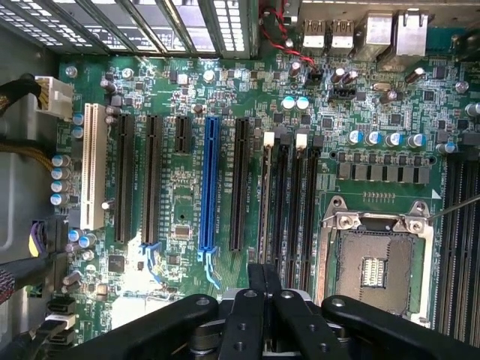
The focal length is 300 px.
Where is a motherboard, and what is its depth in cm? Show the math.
Position in the image: (208, 168)
Edge pixels: (55, 199), (444, 195)
Size in the image = √((444 - 55)² + (199 - 195)²) = 389 px
Physical size ≈ 26.8 cm
Depth = focal length · physical size / size in the image = 300 · 26.8 / 389 = 20.7 cm
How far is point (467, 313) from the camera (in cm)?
19.9
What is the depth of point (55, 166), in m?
0.206
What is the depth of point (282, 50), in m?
0.201
